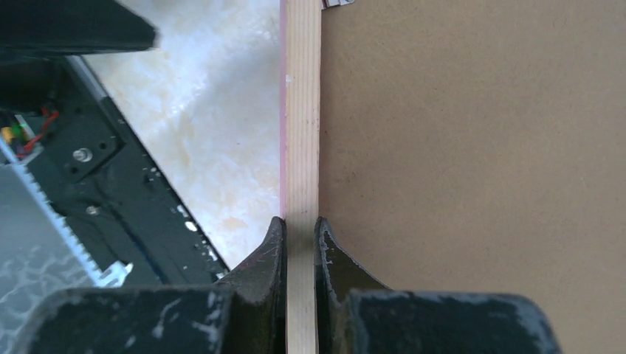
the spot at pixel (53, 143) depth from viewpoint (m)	0.305
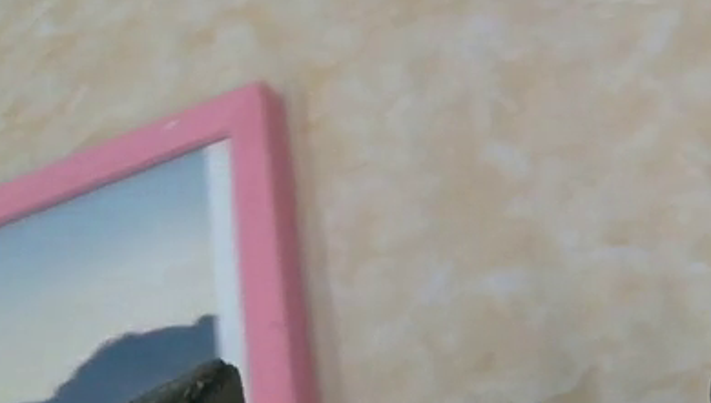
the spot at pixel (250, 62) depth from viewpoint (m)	0.432
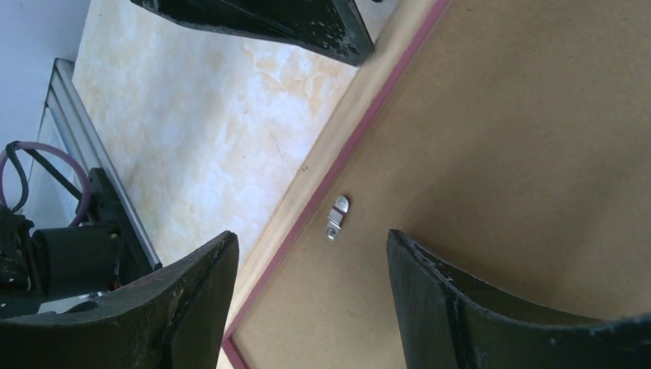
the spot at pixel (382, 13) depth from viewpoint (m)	0.167
